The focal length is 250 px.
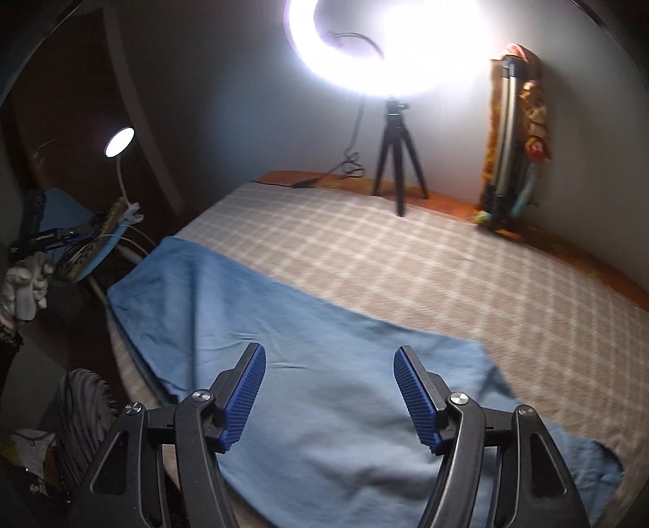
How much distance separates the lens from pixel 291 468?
178 millimetres

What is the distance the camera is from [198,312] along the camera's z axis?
13.01 inches

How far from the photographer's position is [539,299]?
0.24 meters

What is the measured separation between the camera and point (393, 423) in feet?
0.63

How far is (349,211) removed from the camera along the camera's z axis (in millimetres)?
444

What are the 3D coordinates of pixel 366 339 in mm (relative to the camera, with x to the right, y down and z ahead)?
(43, 64, 257)

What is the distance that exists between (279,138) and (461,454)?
0.76m

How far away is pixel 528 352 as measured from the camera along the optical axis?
0.20 meters

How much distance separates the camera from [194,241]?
0.50 metres

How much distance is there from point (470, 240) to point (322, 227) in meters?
0.25

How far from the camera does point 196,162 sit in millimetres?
1030

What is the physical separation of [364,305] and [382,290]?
31 mm

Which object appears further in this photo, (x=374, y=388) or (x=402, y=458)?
(x=374, y=388)

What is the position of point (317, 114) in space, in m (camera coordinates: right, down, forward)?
(-0.020, -0.385, 0.499)

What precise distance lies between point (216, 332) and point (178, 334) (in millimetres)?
70

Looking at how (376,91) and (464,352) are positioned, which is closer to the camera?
(464,352)

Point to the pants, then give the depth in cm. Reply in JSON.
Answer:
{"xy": [308, 366], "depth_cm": 25.0}

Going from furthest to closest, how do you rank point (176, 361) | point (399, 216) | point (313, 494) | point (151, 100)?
point (151, 100) > point (399, 216) > point (176, 361) > point (313, 494)
